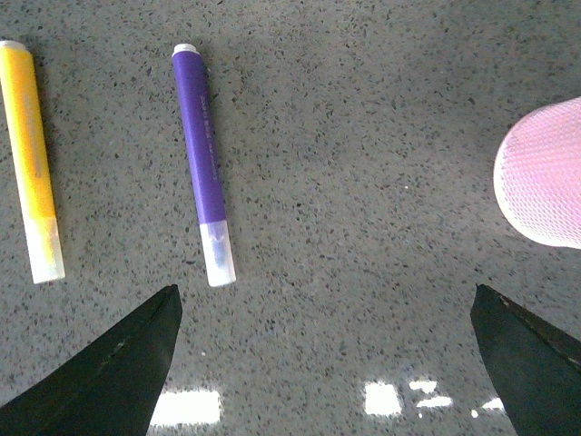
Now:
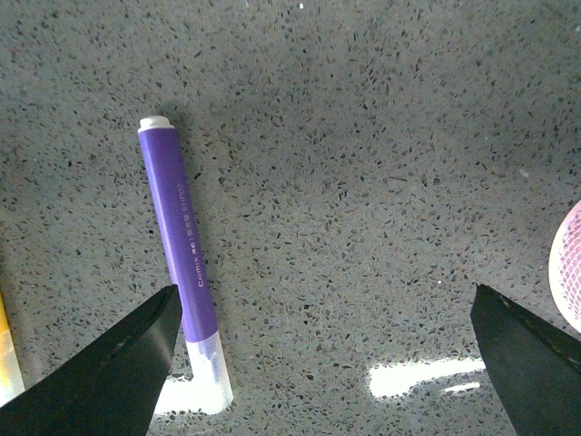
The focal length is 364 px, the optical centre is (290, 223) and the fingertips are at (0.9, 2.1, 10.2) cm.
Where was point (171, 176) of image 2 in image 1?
[196, 89]
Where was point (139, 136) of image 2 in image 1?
[172, 59]
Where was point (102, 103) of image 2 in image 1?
[144, 37]
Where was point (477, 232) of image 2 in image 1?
[436, 147]
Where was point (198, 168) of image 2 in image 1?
[216, 90]
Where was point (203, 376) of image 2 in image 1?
[211, 253]
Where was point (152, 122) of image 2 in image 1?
[183, 46]
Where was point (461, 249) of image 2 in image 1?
[423, 160]
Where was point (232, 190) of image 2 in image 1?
[243, 108]
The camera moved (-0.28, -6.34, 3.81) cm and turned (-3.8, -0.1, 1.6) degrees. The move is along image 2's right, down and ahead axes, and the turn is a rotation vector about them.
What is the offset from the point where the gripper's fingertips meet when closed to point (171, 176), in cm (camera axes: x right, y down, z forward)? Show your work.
Same point in image 1: (196, 89)
Lens distortion: small
Corrected for the turn = (196, 89) rotated by (3.8, 0.1, -1.6) degrees = (190, 64)
Shift in y = 64 - 176 = -112 px
Pixels from centre = 64 - 223 = -159 px
Depth = (focal length · move down - pixels from centre · move ahead) / shift = (364 · (-6.34) - (-159) · 3.81) / (-112) = (-2307.76 - (-605.79)) / (-112) = -1701.97 / (-112) = 15.2 cm
Right of the camera = (x - centre x) · depth / focal length = (171 - 290) · 15.2 / 364 = -5.0 cm
Down from the camera = (y - centre y) · depth / focal length = (176 - 223) · 15.2 / 364 = -2.0 cm
From the fingertips = (right, down, depth) - fingertips = (-5.0, -2.0, 15.2) - (0.9, 2.1, 10.2) = (-5.9, -4.1, 5.0) cm
Is that point where the fingertips would close? no
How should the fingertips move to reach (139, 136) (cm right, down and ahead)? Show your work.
Same point in image 1: (172, 59)
Lens distortion: small
Corrected for the turn = (172, 59) rotated by (3.8, 0.1, -1.6) degrees = (164, 33)
Shift in y = 33 - 136 = -103 px
Pixels from centre = 33 - 223 = -190 px
Depth = (focal length · move down - pixels from centre · move ahead) / shift = (364 · (-6.34) - (-190) · 3.81) / (-103) = (-2307.76 - (-723.9)) / (-103) = -1583.86 / (-103) = 15.4 cm
Right of the camera = (x - centre x) · depth / focal length = (139 - 290) · 15.4 / 364 = -6.4 cm
Down from the camera = (y - centre y) · depth / focal length = (136 - 223) · 15.4 / 364 = -3.7 cm
From the fingertips = (right, down, depth) - fingertips = (-6.4, -3.7, 15.4) - (0.9, 2.1, 10.2) = (-7.3, -5.8, 5.2) cm
Is that point where the fingertips would close? no
